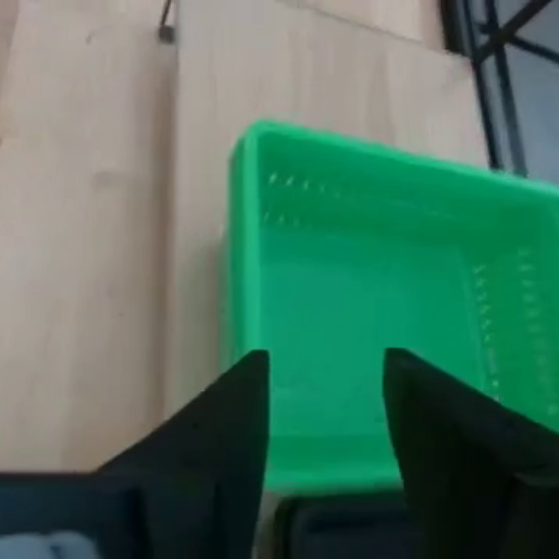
In the pointing direction, the distance still to close between the jaws and the green basket @ x=407, y=250 is 14.4 centimetres.
The sideways correction needed to align the end effector with the green basket @ x=407, y=250 is 5.4 centimetres to the right.
